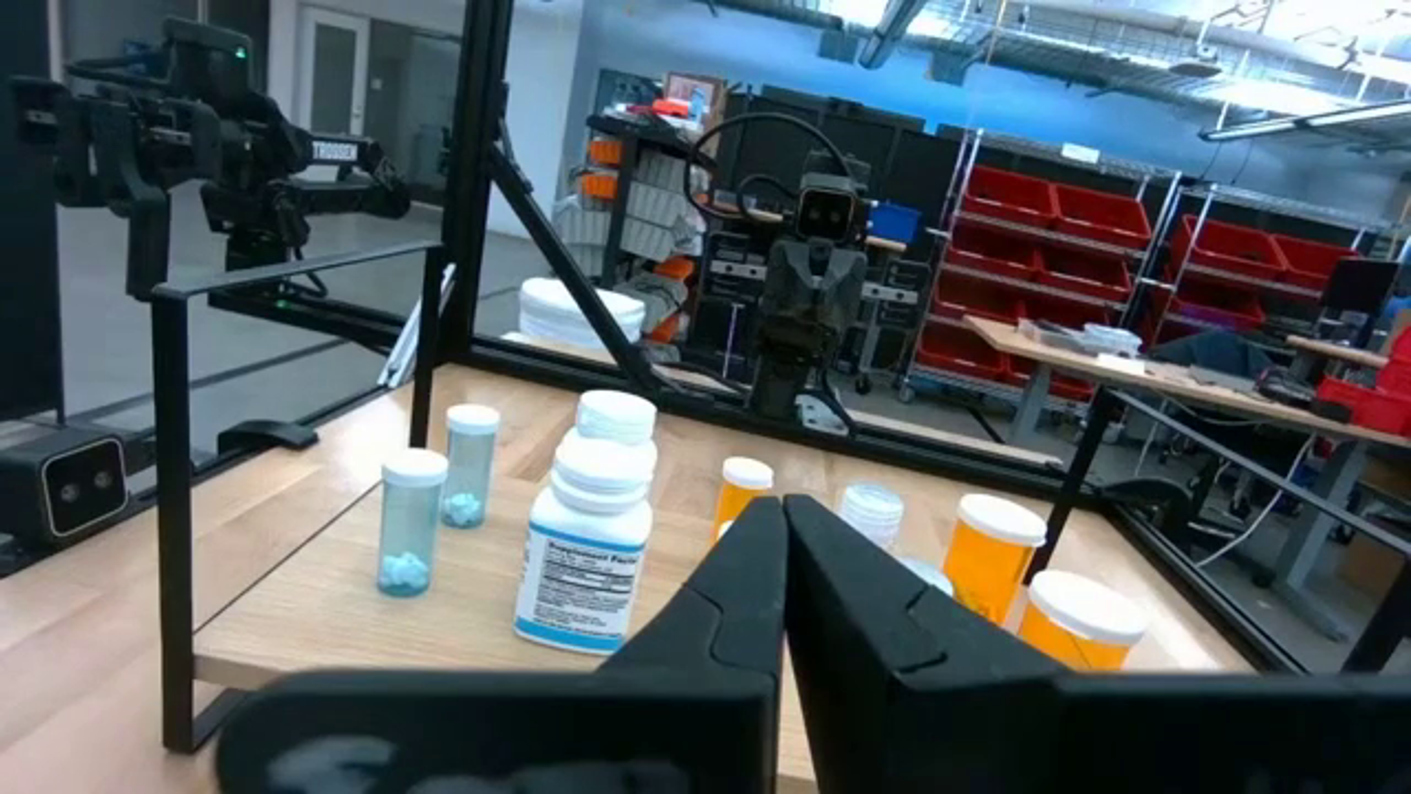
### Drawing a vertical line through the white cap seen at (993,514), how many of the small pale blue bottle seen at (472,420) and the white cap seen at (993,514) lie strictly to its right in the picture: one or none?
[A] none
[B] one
A

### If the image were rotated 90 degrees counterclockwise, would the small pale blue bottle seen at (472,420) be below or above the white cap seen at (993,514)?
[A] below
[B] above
A

